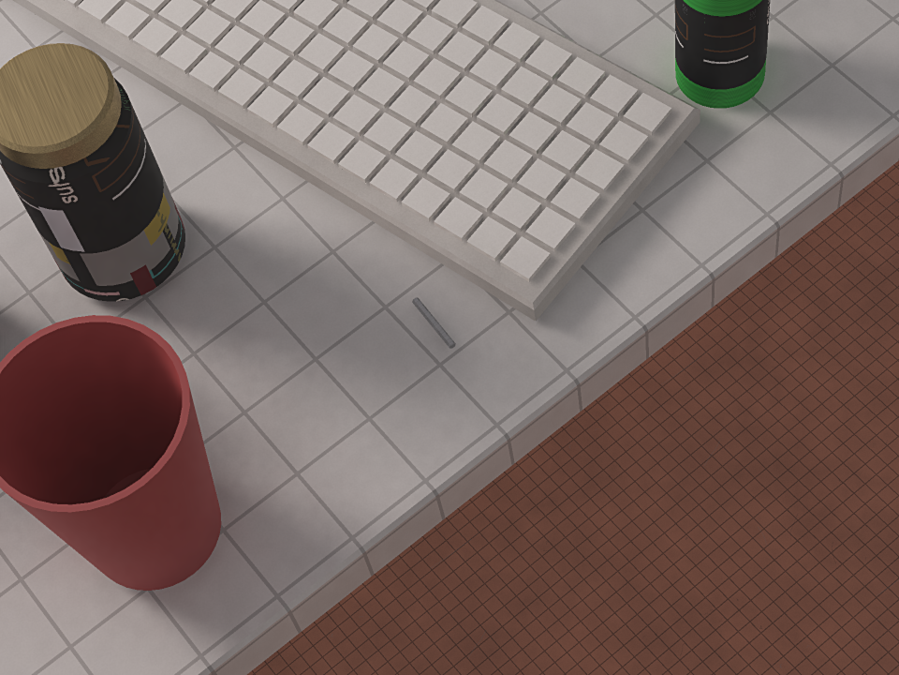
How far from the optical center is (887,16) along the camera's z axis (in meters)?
0.891

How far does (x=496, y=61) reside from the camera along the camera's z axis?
0.882 meters

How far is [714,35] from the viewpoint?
0.828 meters

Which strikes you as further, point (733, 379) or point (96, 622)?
point (733, 379)

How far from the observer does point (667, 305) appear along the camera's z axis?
2.715ft

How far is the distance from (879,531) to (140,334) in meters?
1.065

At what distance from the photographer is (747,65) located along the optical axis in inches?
33.51

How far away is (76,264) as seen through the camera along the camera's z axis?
2.717 ft

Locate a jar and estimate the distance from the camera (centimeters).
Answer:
(87, 172), 76.8 centimeters

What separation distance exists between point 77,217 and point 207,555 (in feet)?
0.506

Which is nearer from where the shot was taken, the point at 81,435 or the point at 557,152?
the point at 81,435

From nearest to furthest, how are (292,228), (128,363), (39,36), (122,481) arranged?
1. (128,363)
2. (122,481)
3. (292,228)
4. (39,36)

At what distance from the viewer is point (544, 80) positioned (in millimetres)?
874

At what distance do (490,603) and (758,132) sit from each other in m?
0.858

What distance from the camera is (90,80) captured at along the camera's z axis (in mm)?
766

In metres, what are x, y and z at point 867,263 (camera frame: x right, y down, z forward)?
(0.401, -0.070, 1.775)

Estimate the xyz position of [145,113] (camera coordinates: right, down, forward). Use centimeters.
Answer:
(-15.0, -11.0, 91.1)

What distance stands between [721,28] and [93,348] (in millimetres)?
311
